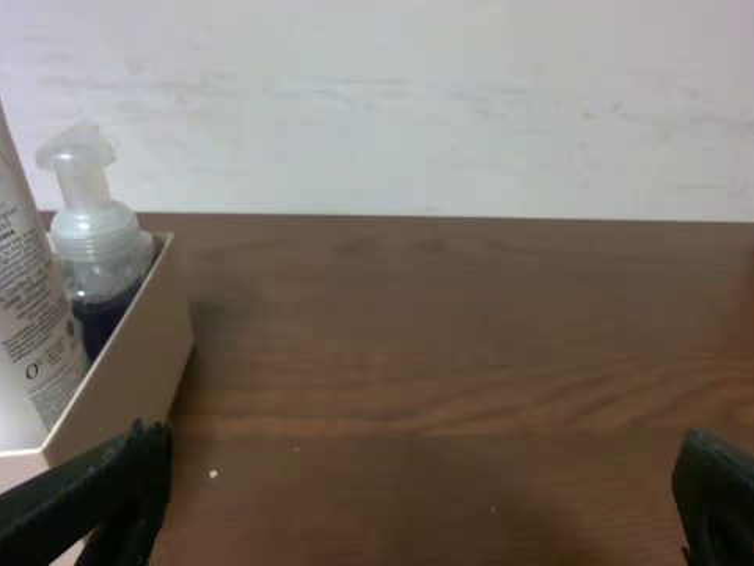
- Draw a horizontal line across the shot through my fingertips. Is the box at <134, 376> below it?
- no
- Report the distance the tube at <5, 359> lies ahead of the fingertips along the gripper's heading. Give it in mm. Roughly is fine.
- 87 millimetres
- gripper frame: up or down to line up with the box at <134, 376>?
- down
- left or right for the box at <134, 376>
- left
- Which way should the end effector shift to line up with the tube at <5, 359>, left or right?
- left
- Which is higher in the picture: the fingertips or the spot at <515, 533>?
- the fingertips
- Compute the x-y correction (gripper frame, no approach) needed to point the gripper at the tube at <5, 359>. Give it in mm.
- left 156 millimetres and down 34 millimetres
